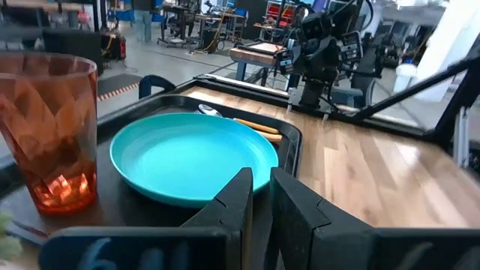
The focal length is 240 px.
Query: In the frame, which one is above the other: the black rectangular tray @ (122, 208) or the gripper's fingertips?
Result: The gripper's fingertips.
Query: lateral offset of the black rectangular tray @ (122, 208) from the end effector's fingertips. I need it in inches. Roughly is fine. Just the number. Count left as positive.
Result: 6
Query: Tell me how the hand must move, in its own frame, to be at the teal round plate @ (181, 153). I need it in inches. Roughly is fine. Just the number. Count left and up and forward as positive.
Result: (4, -4, 11)
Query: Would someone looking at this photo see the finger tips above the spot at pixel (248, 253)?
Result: Yes.
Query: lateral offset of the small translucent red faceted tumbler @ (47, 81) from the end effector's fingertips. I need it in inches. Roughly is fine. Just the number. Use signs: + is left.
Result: 7
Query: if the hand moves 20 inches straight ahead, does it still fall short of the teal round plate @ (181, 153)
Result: No.
